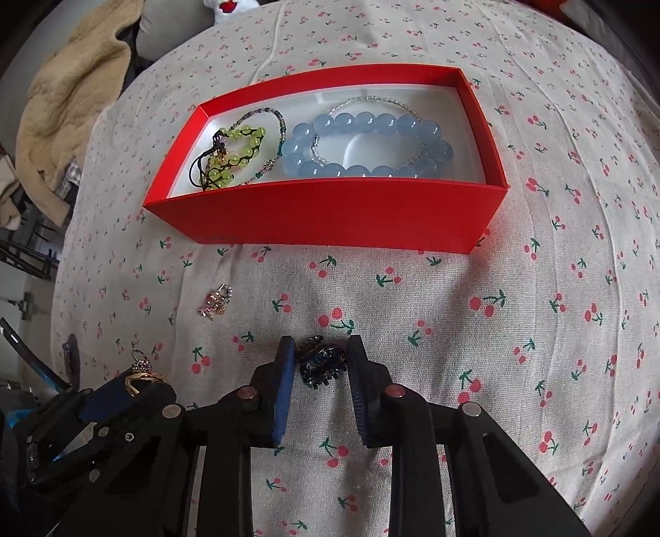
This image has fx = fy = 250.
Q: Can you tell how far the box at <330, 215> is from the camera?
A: The box at <330, 215> appears at a camera distance of 4.2 inches.
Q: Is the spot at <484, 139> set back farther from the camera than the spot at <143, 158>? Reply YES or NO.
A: NO.
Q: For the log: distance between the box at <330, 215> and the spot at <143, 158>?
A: Measured in 3D, the distance from the box at <330, 215> to the spot at <143, 158> is 11.4 inches.
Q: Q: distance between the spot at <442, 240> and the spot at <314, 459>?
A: distance from the spot at <442, 240> to the spot at <314, 459> is roughly 4.9 inches
